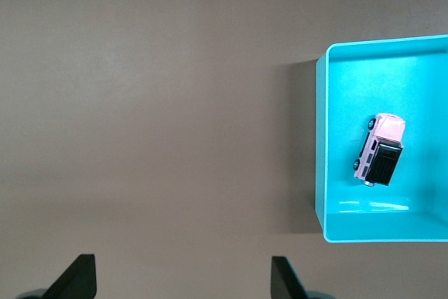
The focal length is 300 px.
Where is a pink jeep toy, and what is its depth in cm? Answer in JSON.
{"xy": [375, 164], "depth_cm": 52.6}
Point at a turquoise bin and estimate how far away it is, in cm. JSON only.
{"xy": [399, 77], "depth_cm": 53.4}
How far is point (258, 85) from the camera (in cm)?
56.4
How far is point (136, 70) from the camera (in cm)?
58.2
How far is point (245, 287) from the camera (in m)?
0.655
